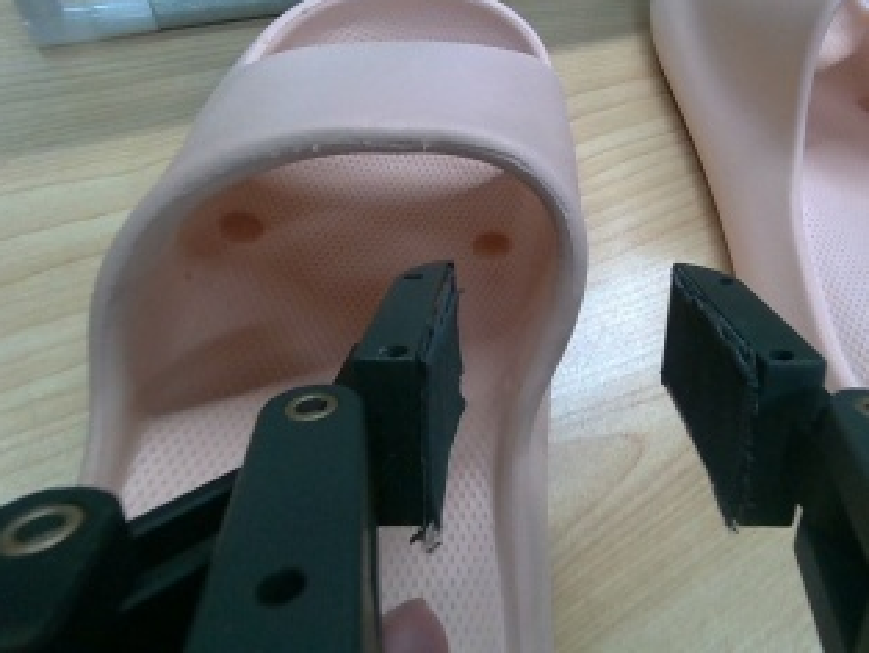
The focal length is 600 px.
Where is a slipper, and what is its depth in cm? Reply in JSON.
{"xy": [402, 65], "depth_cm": 11.5}
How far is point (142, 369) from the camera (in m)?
0.113
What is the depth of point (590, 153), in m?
0.225
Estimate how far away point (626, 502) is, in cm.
16.0
